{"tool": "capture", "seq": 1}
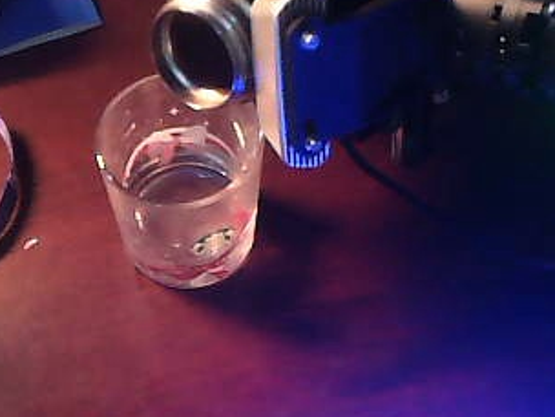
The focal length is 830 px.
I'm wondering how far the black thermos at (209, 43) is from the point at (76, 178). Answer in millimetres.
177
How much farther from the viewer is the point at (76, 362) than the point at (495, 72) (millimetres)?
65
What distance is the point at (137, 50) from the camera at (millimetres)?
522
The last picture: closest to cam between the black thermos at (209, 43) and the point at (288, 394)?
black thermos at (209, 43)
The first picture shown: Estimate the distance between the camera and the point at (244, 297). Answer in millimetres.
440
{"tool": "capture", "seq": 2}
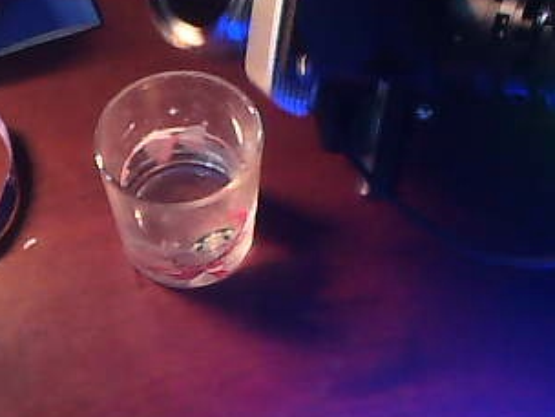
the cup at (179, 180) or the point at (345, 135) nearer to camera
point at (345, 135)
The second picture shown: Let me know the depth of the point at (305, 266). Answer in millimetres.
451
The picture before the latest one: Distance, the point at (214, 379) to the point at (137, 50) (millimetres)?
222
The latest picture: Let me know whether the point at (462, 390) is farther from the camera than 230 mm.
yes
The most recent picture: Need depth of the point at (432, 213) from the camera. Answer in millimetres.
473
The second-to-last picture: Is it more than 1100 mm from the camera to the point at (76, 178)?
no
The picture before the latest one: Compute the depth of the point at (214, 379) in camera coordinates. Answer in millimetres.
417
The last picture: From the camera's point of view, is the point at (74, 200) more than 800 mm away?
no
